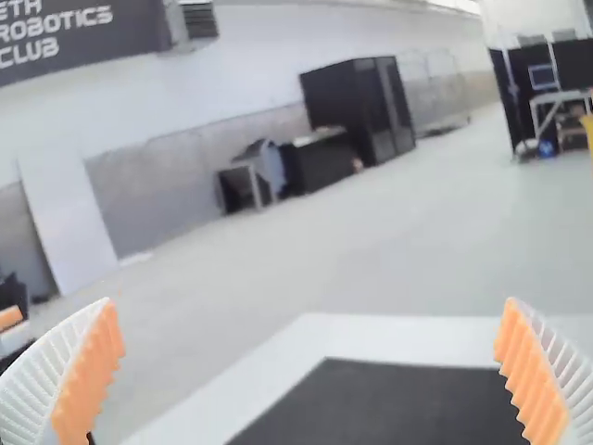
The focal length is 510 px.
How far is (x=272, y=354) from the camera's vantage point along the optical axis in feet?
4.258

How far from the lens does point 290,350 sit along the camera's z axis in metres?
1.304

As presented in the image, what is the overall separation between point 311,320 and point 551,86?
6921 millimetres

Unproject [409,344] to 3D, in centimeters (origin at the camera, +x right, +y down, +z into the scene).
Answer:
(25.2, 26.5, 117.7)

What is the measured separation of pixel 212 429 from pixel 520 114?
24.178ft

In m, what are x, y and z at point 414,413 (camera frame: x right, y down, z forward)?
(0.209, 0.339, 0.887)

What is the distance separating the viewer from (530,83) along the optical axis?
6.853 meters

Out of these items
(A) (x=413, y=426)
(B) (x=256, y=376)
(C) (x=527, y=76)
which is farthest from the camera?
(C) (x=527, y=76)

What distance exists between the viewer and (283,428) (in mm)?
944

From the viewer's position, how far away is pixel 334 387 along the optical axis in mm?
1063

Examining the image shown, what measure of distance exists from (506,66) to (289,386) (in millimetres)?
7242

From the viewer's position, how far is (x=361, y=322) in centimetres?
137.0

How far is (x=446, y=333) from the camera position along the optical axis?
46.62 inches

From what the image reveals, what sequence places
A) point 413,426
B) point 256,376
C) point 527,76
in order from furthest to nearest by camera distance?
point 527,76
point 256,376
point 413,426

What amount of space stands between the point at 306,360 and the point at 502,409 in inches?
21.50

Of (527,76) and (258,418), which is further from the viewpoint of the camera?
(527,76)

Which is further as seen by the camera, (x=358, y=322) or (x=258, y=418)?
(x=358, y=322)

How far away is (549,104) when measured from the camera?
6.444m

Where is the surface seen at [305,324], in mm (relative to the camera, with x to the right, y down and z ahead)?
(5, 262, 1450)

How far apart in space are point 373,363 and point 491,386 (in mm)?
307

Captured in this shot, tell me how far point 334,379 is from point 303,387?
7.2 centimetres

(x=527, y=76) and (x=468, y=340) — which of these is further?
(x=527, y=76)

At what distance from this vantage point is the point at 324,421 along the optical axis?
0.939 metres
